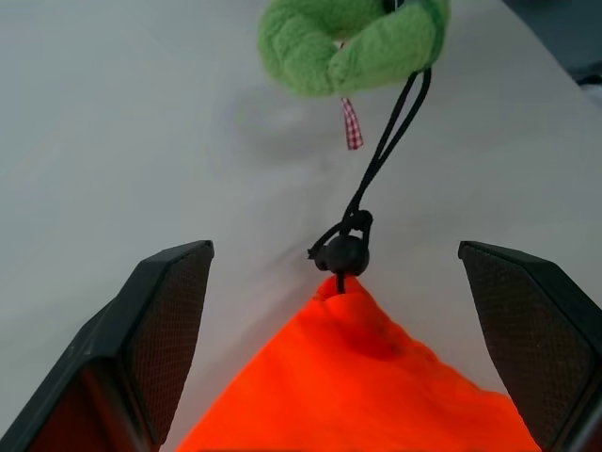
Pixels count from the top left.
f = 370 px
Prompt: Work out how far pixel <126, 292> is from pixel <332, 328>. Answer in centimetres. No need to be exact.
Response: approx 7 centimetres

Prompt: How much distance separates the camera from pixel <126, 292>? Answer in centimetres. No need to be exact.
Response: Roughly 7 centimetres from the viewpoint.

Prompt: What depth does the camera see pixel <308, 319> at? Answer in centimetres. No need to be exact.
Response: That's 13 centimetres.

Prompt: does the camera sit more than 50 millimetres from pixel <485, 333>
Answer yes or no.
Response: yes

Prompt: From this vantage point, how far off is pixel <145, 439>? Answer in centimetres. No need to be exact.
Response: I'd say 6 centimetres.

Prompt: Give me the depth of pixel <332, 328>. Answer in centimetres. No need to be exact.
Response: 12 centimetres.

